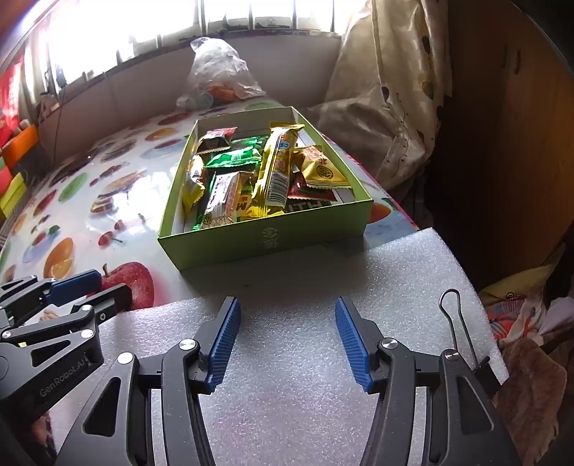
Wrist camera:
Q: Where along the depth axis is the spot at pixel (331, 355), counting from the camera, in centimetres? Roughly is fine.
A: 11
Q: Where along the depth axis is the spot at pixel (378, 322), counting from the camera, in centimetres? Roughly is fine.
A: 12
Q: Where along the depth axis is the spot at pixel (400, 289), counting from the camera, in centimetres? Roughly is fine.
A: 13
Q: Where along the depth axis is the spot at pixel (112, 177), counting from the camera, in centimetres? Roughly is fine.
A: 26
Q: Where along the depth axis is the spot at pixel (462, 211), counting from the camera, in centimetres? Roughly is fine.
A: 58
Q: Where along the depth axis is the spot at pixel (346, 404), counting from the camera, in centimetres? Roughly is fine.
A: 9
